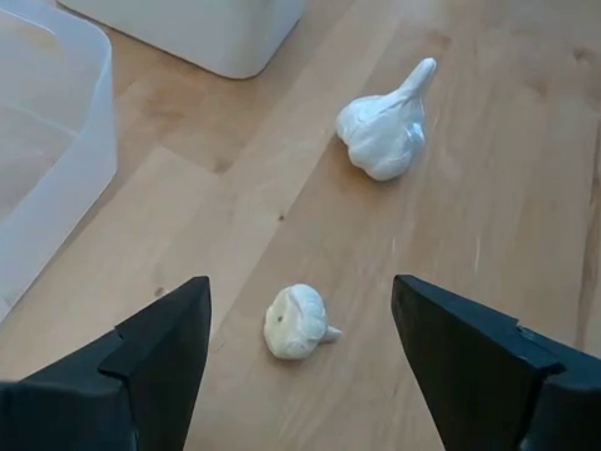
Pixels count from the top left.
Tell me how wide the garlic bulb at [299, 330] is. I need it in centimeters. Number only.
3.4
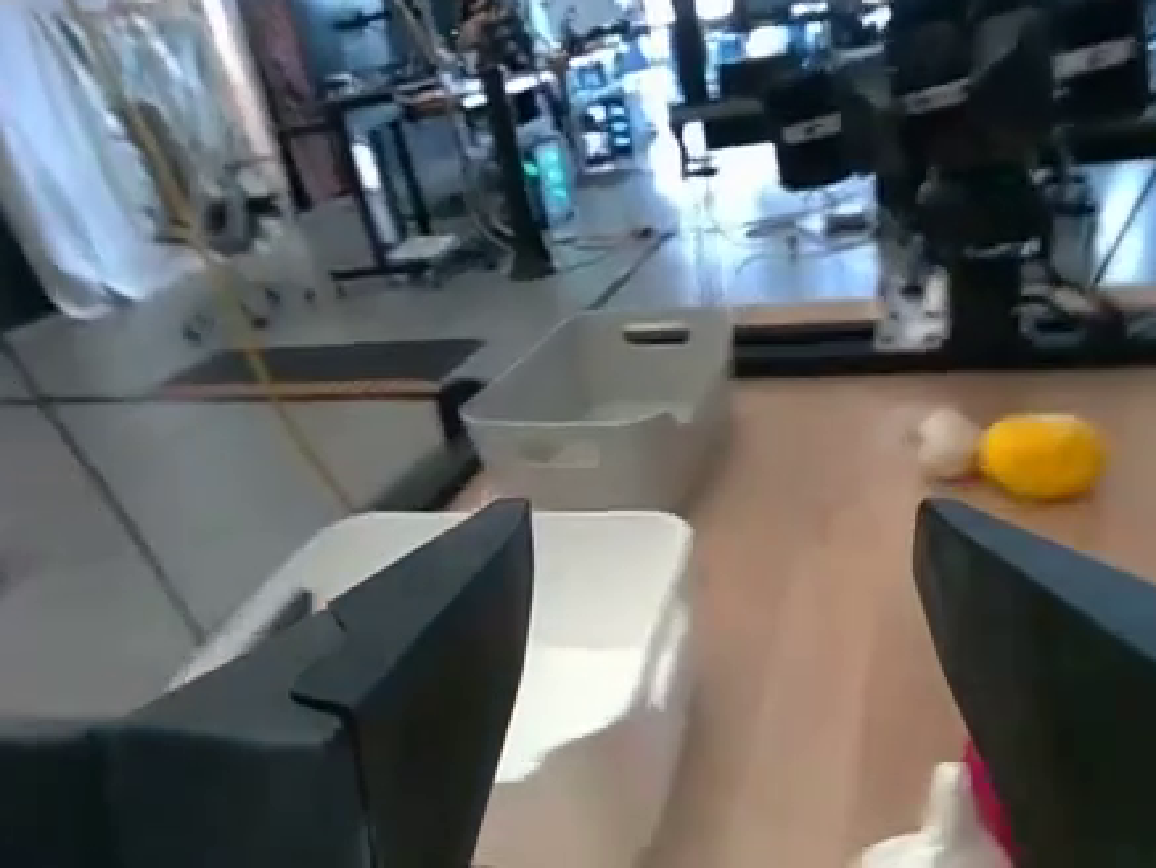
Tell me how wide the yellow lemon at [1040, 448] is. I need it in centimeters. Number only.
4.6
